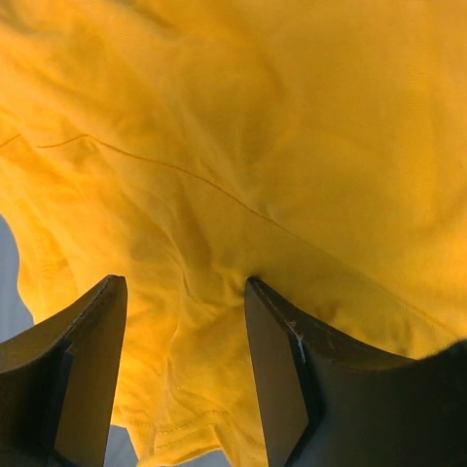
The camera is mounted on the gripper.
[INFO] forward gap from the fingertips along the gripper's pointing direction to the cloth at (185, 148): 3.1 centimeters
